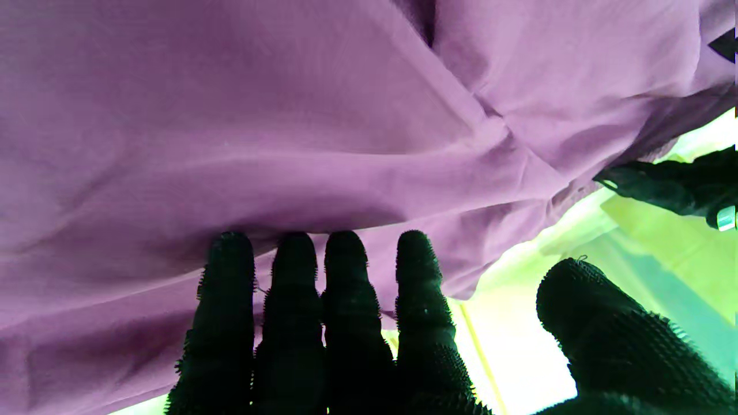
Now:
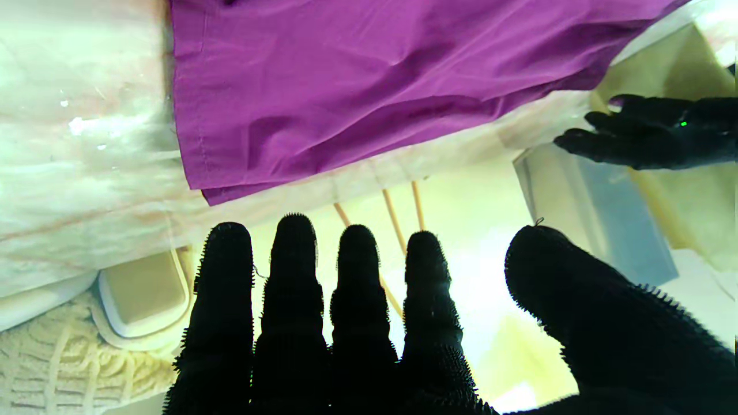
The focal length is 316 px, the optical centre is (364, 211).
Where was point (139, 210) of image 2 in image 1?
hidden
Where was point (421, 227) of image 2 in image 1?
[477, 350]
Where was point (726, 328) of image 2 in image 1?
out of view
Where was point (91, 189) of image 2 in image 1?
hidden
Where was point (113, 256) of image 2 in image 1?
out of view
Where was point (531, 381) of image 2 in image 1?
out of view
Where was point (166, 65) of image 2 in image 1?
hidden
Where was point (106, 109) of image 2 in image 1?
hidden
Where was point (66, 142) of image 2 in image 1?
hidden
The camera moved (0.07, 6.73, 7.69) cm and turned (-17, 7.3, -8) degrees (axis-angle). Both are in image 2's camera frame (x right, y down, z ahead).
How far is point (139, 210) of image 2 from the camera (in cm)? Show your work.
Match in image 1: hidden, so can't triangulate
Depth by eye: about 30.5 cm
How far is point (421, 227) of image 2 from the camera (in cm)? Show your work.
Match in image 1: (477, 350)
Lens distortion: small
Without the rotation = (477, 350) rotated by (17, -7.3, 8) degrees = (414, 256)
Shift in y = 256 - 227 = 29 px
Pixels from centre = 256 - 211 = 45 px
Depth = (focal length * move down - pixels from centre * move ahead) / shift = (316 * 6.73 - 45 * 7.69) / 29 = (2126.68 - 346.05) / 29 = 1780.63 / 29 = 61.4 cm
